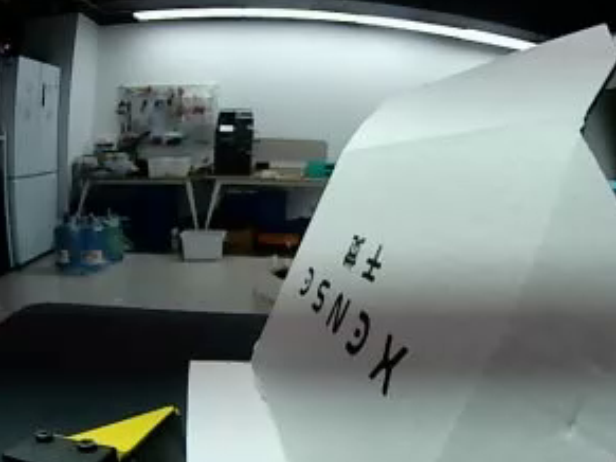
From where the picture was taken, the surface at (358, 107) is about 4.62 meters away.
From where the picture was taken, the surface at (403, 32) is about 4.54 meters away.
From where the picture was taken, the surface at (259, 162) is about 4.60 meters away.
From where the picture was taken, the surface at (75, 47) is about 4.04 meters away.
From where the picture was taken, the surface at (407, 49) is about 4.56 meters away.
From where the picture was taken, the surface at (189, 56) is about 4.57 meters away.
